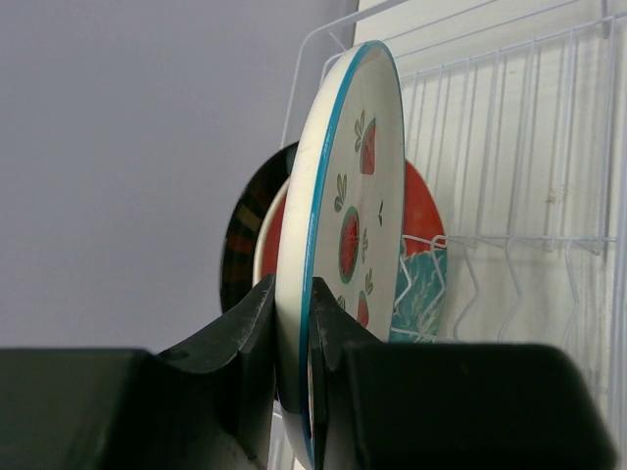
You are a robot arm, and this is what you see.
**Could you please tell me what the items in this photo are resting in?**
A white wire rack

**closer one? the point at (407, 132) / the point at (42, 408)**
The point at (42, 408).

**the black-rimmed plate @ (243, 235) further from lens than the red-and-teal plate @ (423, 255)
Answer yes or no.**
No.

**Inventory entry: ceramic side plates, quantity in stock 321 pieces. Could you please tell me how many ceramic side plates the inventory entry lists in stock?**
The entry lists 321 pieces in stock.

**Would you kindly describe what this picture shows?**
A dark gripper is at the edge of a white plate with a blue rim and red fruit designs, with other plates behind it in a white wire rack.

